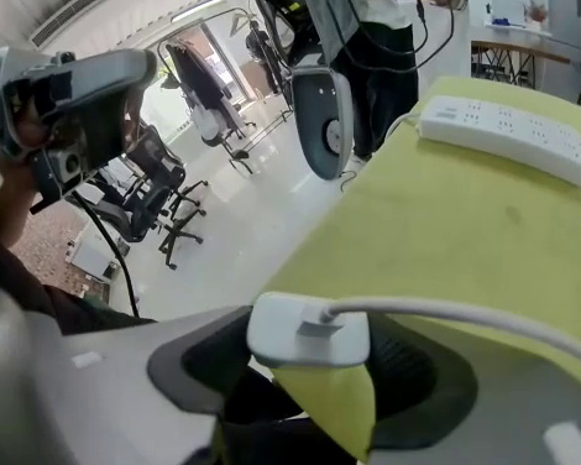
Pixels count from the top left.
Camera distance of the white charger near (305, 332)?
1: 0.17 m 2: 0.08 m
2: 0.08 m
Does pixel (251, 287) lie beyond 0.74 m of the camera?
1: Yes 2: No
1: Yes
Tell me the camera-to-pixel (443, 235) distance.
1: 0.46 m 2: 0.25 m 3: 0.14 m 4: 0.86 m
3: 0.14 m
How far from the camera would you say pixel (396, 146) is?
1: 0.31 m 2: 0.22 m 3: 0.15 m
2: 0.22 m
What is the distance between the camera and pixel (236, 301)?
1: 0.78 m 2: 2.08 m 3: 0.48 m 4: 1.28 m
4: 1.28 m
